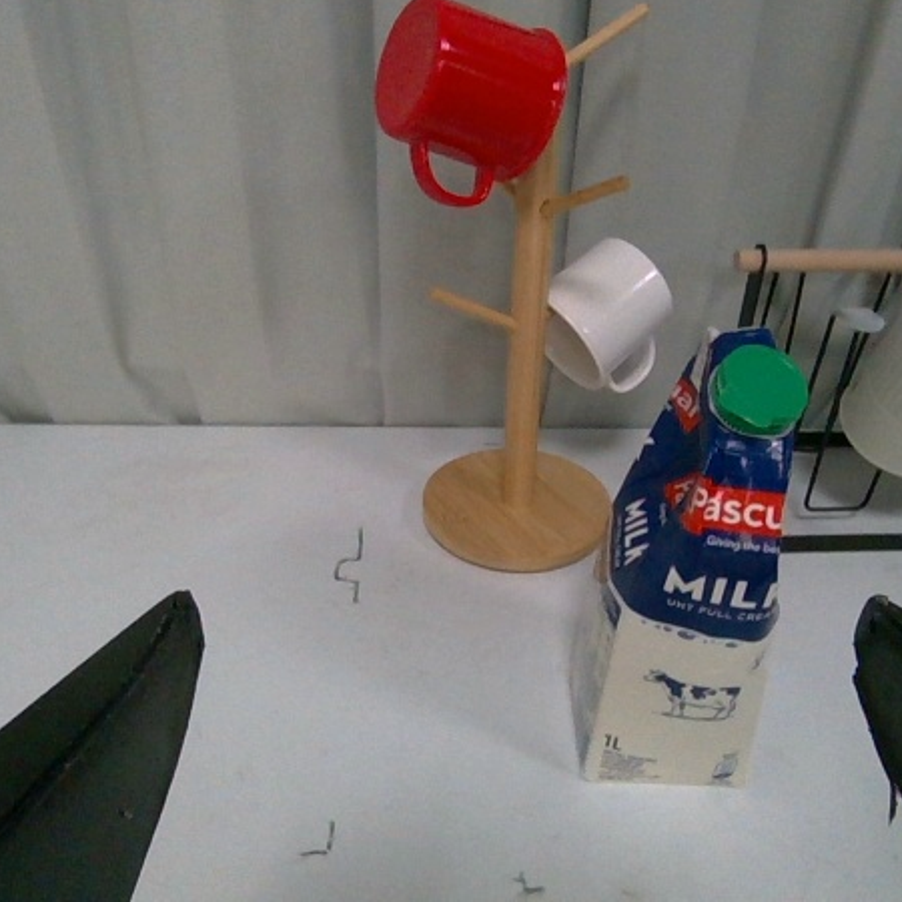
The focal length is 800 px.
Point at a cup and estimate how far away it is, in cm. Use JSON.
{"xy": [470, 85], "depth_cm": 35.9}
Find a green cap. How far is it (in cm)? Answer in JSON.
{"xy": [758, 385], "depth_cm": 27.6}
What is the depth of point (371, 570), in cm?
49.8
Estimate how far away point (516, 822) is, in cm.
34.9
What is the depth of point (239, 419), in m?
0.633
